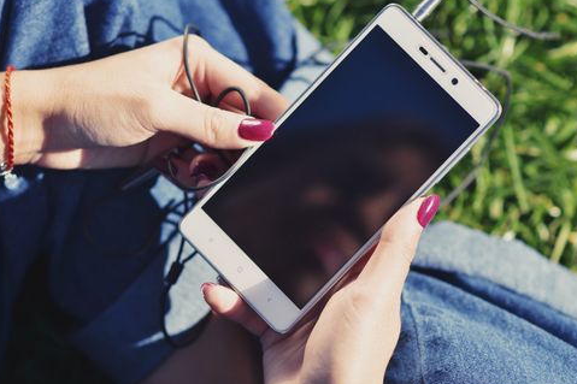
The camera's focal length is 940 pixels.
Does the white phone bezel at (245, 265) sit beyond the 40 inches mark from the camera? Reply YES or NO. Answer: NO
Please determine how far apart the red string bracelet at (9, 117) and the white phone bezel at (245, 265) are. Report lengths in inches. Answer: approximately 4.9 inches
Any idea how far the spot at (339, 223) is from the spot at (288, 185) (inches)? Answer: approximately 1.1 inches
